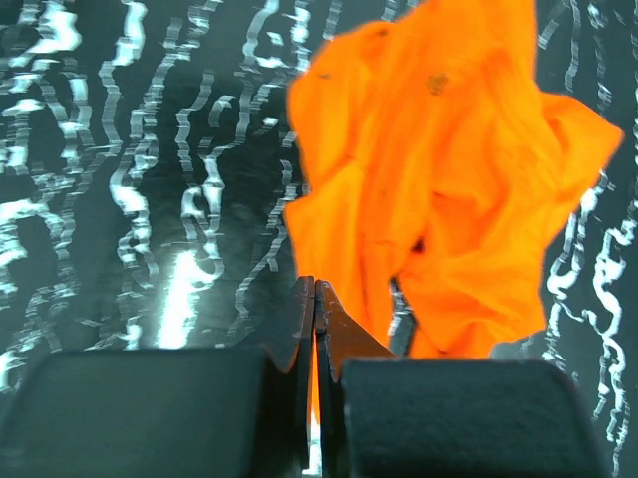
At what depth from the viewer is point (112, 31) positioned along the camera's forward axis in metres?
0.29

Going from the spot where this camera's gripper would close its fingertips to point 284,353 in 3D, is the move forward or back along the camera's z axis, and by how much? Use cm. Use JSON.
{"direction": "back", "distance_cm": 6.9}

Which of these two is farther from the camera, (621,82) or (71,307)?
(621,82)

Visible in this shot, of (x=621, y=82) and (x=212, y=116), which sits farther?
(x=621, y=82)

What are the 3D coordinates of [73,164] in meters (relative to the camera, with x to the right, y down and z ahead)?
(-0.184, -0.058, 0.286)

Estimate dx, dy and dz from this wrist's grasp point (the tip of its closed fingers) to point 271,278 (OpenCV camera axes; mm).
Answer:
(-35, 8, 144)

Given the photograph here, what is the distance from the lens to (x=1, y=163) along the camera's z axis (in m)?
0.28

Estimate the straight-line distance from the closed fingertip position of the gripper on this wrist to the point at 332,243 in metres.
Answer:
0.13

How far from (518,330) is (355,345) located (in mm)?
234

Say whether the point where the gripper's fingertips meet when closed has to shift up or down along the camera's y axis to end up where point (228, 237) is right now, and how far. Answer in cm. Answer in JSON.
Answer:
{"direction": "up", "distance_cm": 2.3}

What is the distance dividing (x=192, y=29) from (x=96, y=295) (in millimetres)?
216

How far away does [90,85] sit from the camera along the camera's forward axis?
29.1cm

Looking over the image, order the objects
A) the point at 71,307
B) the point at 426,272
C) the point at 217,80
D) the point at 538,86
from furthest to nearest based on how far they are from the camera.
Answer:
the point at 538,86 → the point at 217,80 → the point at 71,307 → the point at 426,272

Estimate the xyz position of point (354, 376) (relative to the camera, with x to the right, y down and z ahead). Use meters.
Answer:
(0.003, 0.012, 0.034)

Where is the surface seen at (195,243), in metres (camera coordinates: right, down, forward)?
(-0.093, 0.001, 0.290)

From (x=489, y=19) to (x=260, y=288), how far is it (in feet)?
0.86

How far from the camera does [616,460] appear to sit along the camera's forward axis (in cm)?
30.8

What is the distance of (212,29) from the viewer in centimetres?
30.3

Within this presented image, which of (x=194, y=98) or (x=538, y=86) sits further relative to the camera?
(x=538, y=86)

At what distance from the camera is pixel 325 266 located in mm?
277

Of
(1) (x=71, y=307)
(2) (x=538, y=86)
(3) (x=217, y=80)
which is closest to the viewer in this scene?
(1) (x=71, y=307)

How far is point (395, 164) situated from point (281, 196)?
0.291ft

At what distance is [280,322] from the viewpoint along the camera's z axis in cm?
10.1

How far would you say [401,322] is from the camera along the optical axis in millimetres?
300

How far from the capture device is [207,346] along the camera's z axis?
0.29 metres

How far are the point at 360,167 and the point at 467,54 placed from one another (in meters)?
0.11
